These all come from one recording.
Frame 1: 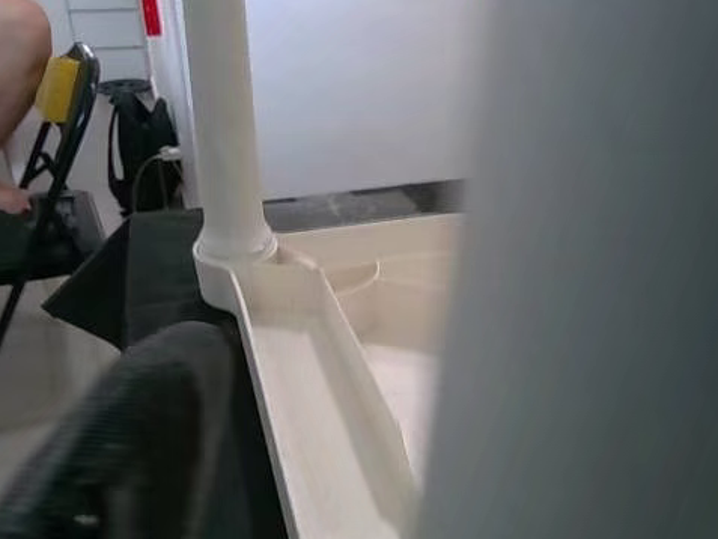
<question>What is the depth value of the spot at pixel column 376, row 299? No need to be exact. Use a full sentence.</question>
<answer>Looking through the camera, the spot at pixel column 376, row 299 is about 38 cm away.</answer>
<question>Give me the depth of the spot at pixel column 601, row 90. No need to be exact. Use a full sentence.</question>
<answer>The distance between the lens and the spot at pixel column 601, row 90 is 8 cm.</answer>
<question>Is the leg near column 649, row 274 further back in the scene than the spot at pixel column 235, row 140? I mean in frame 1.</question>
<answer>No.</answer>
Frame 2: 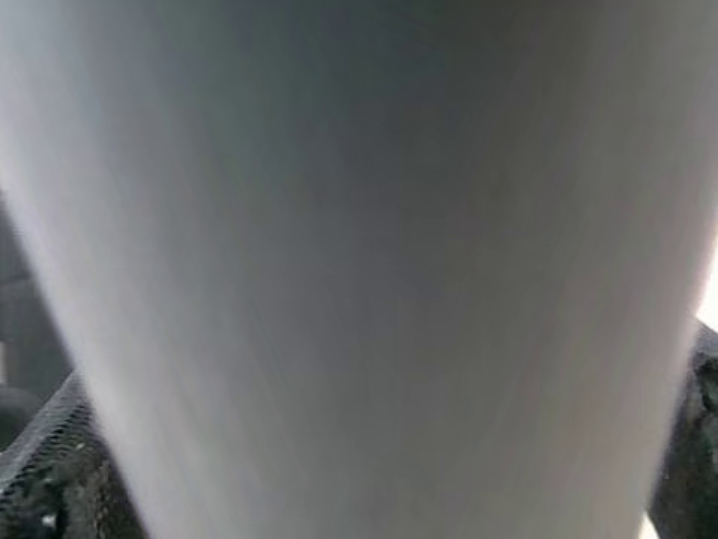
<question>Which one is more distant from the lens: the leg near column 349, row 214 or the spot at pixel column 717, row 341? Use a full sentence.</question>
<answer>Looking at the leg near column 349, row 214 and the spot at pixel column 717, row 341, the one further back is the spot at pixel column 717, row 341.</answer>
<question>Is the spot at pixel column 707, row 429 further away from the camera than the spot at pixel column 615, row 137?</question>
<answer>Yes.</answer>
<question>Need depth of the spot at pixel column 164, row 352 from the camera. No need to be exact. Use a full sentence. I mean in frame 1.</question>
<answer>The spot at pixel column 164, row 352 lies at roughly 9 cm from the camera.</answer>
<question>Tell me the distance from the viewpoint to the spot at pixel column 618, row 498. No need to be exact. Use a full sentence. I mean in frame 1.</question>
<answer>The image puts the spot at pixel column 618, row 498 at a depth of 8 cm.</answer>
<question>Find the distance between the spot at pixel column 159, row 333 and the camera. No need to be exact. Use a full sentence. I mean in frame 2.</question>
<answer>The scene depth at the spot at pixel column 159, row 333 is 5 cm.</answer>
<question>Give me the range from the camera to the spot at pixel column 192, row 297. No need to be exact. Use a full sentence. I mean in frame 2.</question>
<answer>The distance from the camera to the spot at pixel column 192, row 297 is 5 cm.</answer>
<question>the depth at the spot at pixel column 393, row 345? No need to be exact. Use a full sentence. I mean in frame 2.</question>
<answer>From the look of it, the spot at pixel column 393, row 345 is 5 cm from the camera.</answer>
